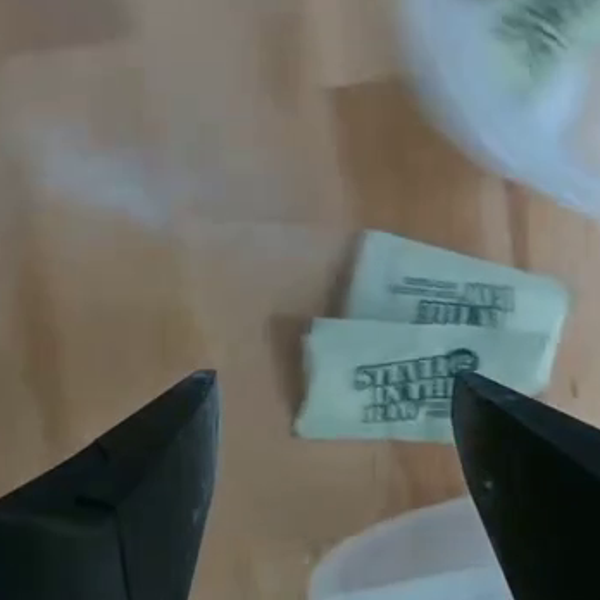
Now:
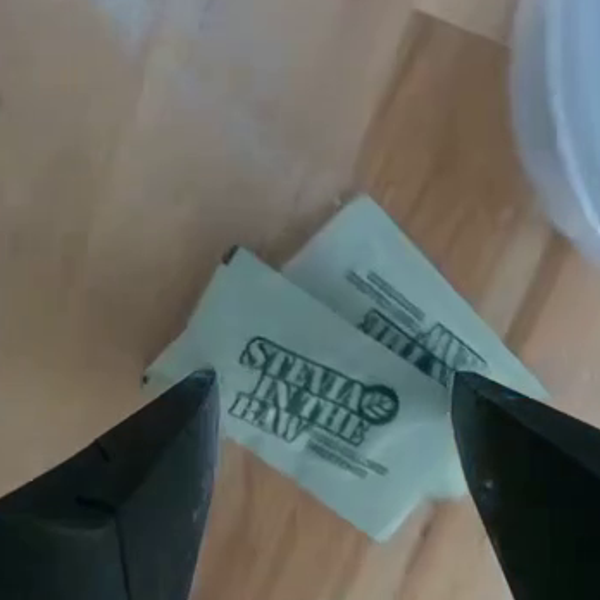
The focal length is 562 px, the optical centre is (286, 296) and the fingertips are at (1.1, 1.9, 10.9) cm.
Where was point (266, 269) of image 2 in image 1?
[337, 322]
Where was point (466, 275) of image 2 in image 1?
[466, 239]
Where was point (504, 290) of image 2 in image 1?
[495, 234]
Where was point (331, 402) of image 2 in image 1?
[429, 379]
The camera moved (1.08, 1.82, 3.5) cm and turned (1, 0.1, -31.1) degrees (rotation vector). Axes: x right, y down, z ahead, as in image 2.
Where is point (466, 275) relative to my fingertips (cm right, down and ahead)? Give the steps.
In image 1: (466, 239)
Lens distortion: small
Without the rotation = (466, 239) rotated by (-1, -0.1, 31.1) degrees = (466, 349)
Shift in y = 349 - 275 = 74 px
Pixels from centre = 349 - 296 = 53 px
Depth = (focal length * move down - pixels from centre * move ahead) / shift = (562 * 1.82 - 53 * 3.5) / 74 = (1022.84 - 185.5) / 74 = 837.34 / 74 = 11.3 cm
Right of the camera = (x - centre x) * depth / focal length = (466 - 286) * 11.3 / 562 = 3.6 cm
Down from the camera = (y - centre y) * depth / focal length = (275 - 296) * 11.3 / 562 = -0.4 cm
Offset = (right, down, depth) - fingertips = (3.6, -0.4, 11.3) - (1.1, 1.9, 10.9) = (2.5, -2.3, 0.4) cm
Between the fingers? no
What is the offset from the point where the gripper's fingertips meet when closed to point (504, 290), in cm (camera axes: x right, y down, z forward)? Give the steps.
In image 1: (495, 234)
Lens distortion: small
Without the rotation = (495, 234) rotated by (-1, -0.1, 31.1) degrees = (493, 360)
Shift in y = 360 - 290 = 70 px
Pixels from centre = 360 - 296 = 64 px
Depth = (focal length * move down - pixels from centre * move ahead) / shift = (562 * 1.82 - 64 * 3.5) / 70 = (1022.84 - 224) / 70 = 798.84 / 70 = 11.4 cm
Right of the camera = (x - centre x) * depth / focal length = (504 - 286) * 11.4 / 562 = 4.4 cm
Down from the camera = (y - centre y) * depth / focal length = (290 - 296) * 11.4 / 562 = -0.1 cm
Offset = (right, down, depth) - fingertips = (4.4, -0.1, 11.4) - (1.1, 1.9, 10.9) = (3.3, -2.0, 0.5) cm
Between the fingers? maybe
